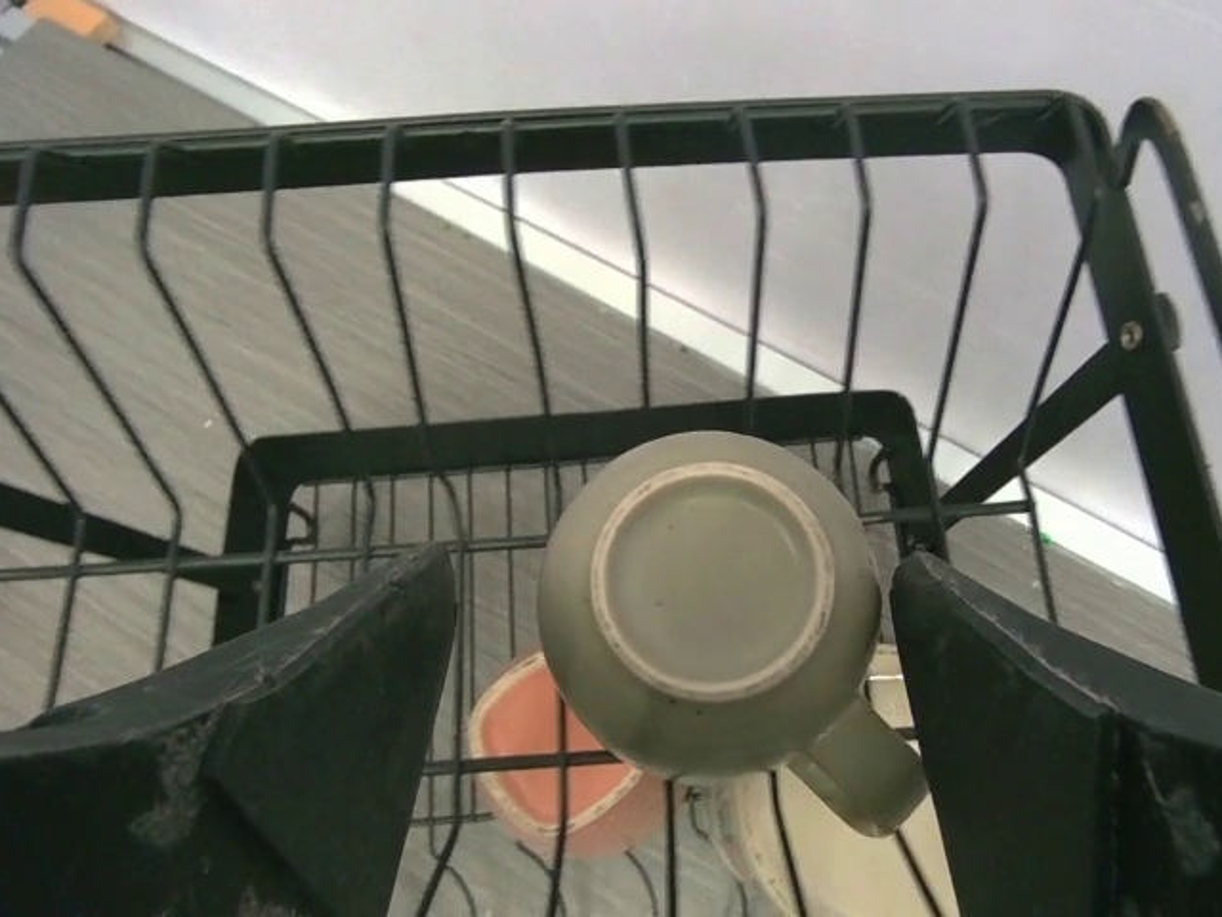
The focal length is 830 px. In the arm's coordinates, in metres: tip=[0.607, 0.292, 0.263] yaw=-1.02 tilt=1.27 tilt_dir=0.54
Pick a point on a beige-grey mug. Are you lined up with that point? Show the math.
Beige-grey mug: at (711, 597)
Where the gripper would land if lowered vertically: (670, 568)
Offset right in the image ≈ 0.006 m
Offset up in the image ≈ -0.012 m
Image right, in the arm's axes = (cos(yaw), sin(yaw)) = (cos(-1.02), sin(-1.02)) = (0.523, -0.852)
Image up, in the arm's axes = (-sin(yaw), cos(yaw)) = (0.852, 0.523)
Move = offset right × image right + offset up × image up = 0.006 × (0.523, -0.852) + (-0.012) × (0.852, 0.523) = (-0.007, -0.011) m
Target = tip + move = (0.607, 0.292) + (-0.007, -0.011) = (0.600, 0.281) m
Length of the move = √((-0.007)² + (-0.011)²) = 0.013 m
Lined up (within 0.02 m)? 0.013 < 0.02, so yes
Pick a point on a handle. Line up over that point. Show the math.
Handle: at (856, 768)
Where the gripper would land if lowered vertically: (670, 568)
Offset right in the image ≈ 0.029 m
Offset up in the image ≈ -0.034 m
Image right, in the arm's axes = (cos(yaw), sin(yaw)) = (cos(-1.02), sin(-1.02)) = (0.523, -0.852)
Image up, in the arm's axes = (-sin(yaw), cos(yaw)) = (0.852, 0.523)
Move = offset right × image right + offset up × image up = 0.029 × (0.523, -0.852) + (-0.034) × (0.852, 0.523) = (-0.014, -0.042) m
Target = tip + move = (0.607, 0.292) + (-0.014, -0.042) = (0.593, 0.250) m
Length of the move = √((-0.014)² + (-0.042)²) = 0.044 m
Already lined up (within 0.02 m)? 0.044 ≥ 0.02, so no
